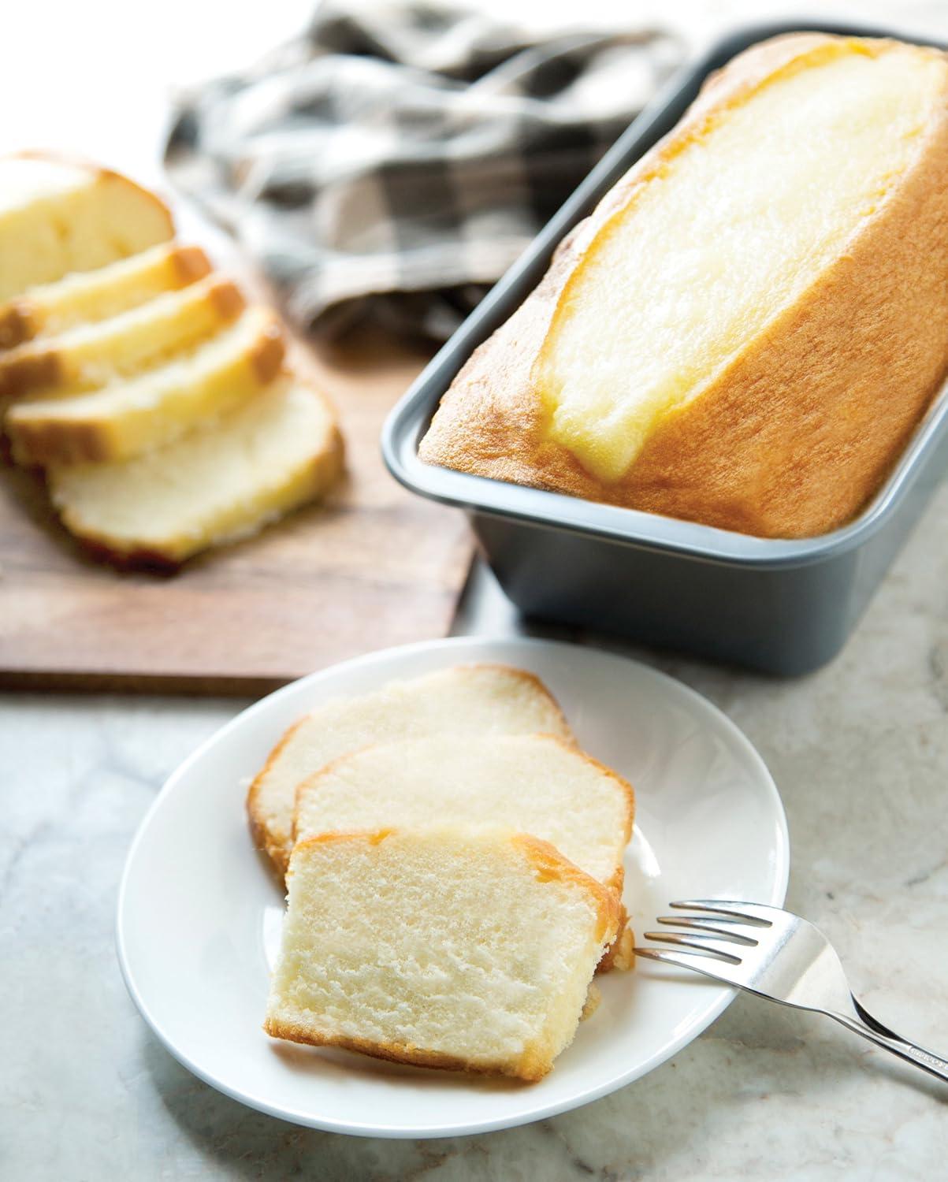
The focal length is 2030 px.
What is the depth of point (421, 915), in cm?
56.9
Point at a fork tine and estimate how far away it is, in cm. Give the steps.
Location: (692, 962)
Edges: (636, 948), (740, 983)
Span in the image = √((740 − 636)² + (983 − 948)²) = 110 px
Actual span ≈ 3.1 cm
Depth = focal length × actual span / span in the image = 2030 × 3.1 / 110 = 57.2 cm
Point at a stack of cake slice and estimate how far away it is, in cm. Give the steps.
Location: (442, 871)
Edges: (435, 673), (453, 1066)
Span in the image = √((453 − 435)² + (1066 − 673)²) = 393 px
Actual span ≈ 11.2 cm
Depth = focal length × actual span / span in the image = 2030 × 11.2 / 393 = 57.9 cm
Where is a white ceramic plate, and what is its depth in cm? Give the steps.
Location: (241, 908)
Edges: (128, 983), (780, 808)
Span in the image = √((780 − 128)² + (983 − 808)²) = 675 px
Actual span ≈ 20.4 cm
Depth = focal length × actual span / span in the image = 2030 × 20.4 / 675 = 61.4 cm
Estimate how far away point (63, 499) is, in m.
0.800
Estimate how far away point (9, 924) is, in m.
0.654
